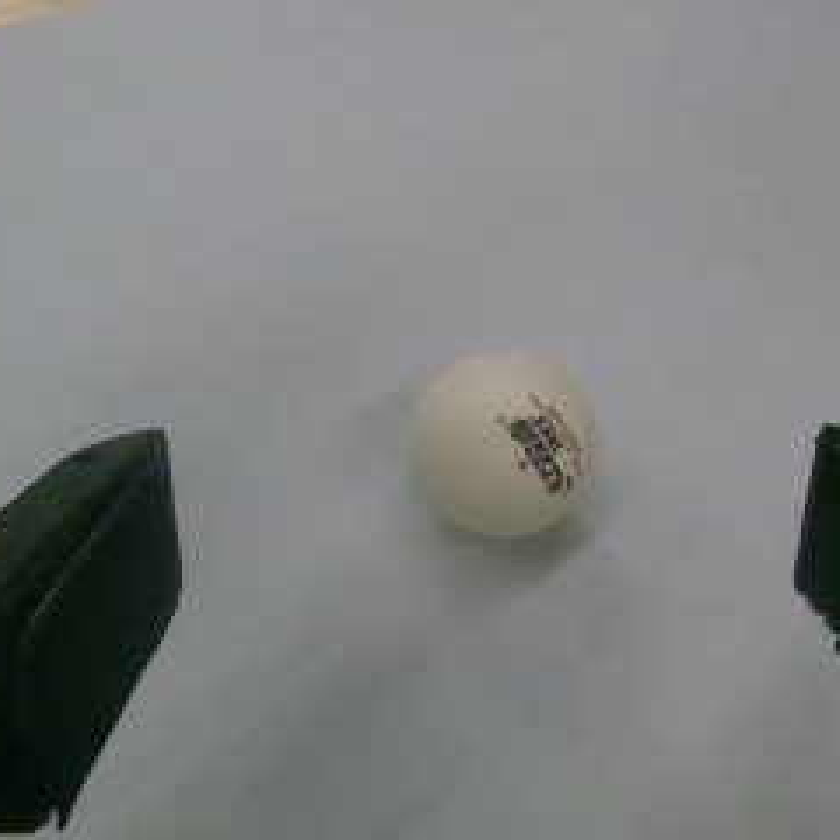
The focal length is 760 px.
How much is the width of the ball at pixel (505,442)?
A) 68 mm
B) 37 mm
B) 37 mm
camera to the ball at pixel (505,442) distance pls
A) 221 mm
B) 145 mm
B) 145 mm
